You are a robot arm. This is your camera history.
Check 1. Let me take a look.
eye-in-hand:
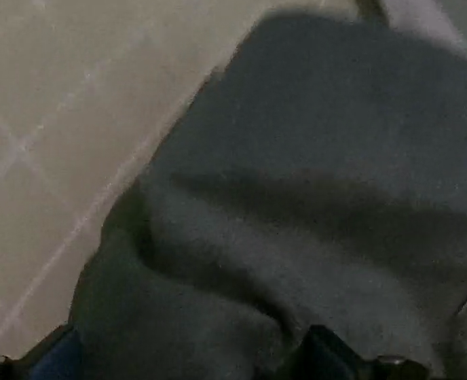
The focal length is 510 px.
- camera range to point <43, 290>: 0.163 metres
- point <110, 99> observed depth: 0.195 metres
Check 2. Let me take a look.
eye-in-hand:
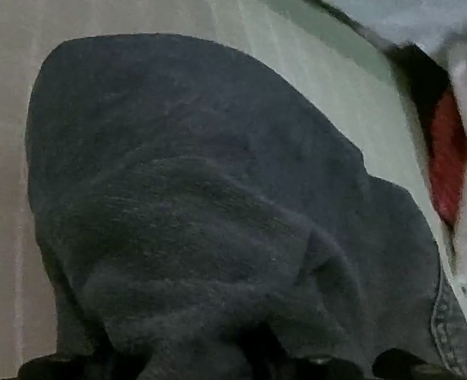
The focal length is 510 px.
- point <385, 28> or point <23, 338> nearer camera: point <23, 338>
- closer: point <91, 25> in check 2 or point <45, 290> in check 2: point <45, 290> in check 2
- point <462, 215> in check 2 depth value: 0.528 metres
